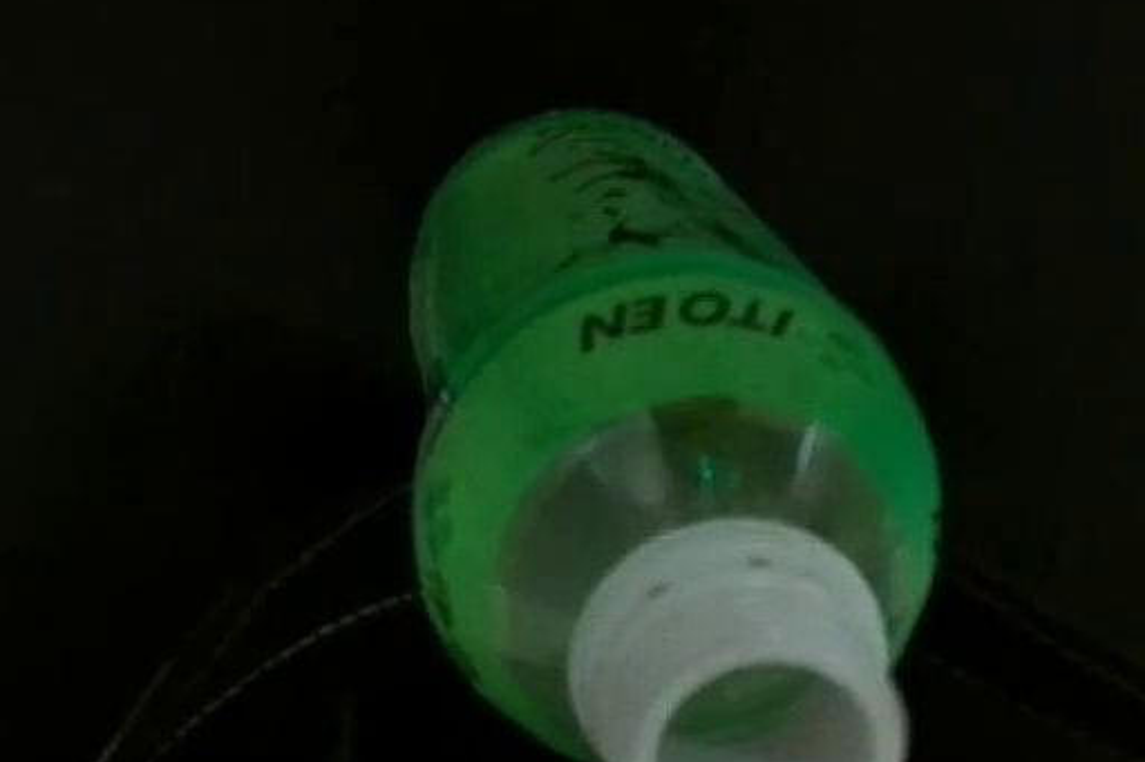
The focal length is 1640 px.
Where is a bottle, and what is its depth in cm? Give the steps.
Pixel: (678, 477)
Edges: (471, 680), (850, 313)
Span in the image = √((850 − 471)² + (680 − 313)²) = 528 px
Real span ≈ 6.2 cm
Distance from the camera = focal length × real span ÷ span in the image = 1640 × 6.2 ÷ 528 = 19.3 cm
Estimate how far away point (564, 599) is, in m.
0.178
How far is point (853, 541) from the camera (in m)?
0.178
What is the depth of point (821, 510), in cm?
17.7
